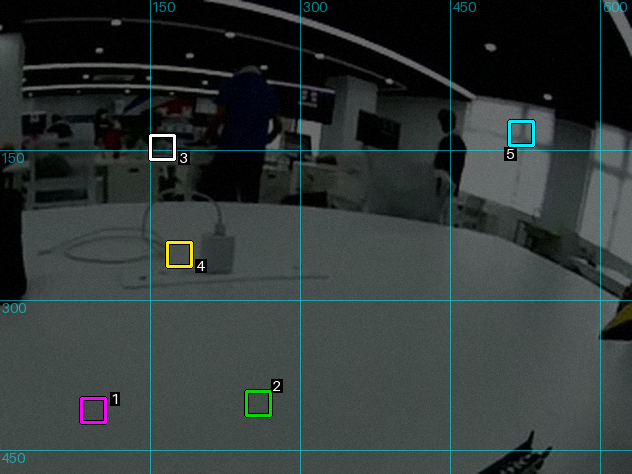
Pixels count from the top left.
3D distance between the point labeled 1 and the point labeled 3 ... 3882 mm
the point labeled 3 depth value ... 3741 mm
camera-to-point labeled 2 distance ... 274 mm
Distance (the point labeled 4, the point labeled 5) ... 6333 mm
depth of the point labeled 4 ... 597 mm
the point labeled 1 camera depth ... 227 mm
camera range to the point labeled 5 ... 5643 mm
